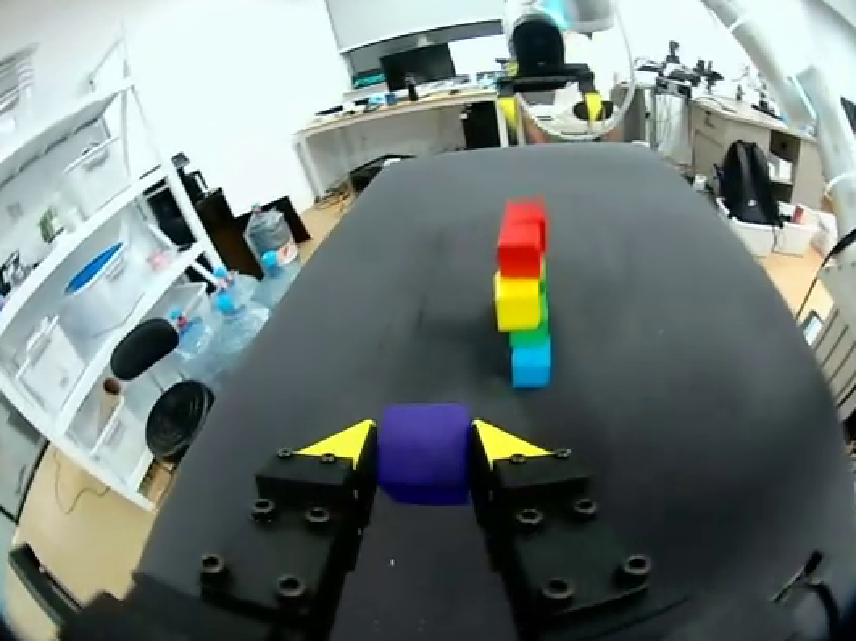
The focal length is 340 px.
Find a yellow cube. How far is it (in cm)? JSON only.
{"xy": [519, 310], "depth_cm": 23.4}
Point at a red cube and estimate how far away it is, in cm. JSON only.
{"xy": [519, 248], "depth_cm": 22.4}
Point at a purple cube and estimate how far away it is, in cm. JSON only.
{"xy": [423, 435], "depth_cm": 10.4}
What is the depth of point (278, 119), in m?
2.38
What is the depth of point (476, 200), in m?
0.56
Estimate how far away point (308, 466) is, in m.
0.08
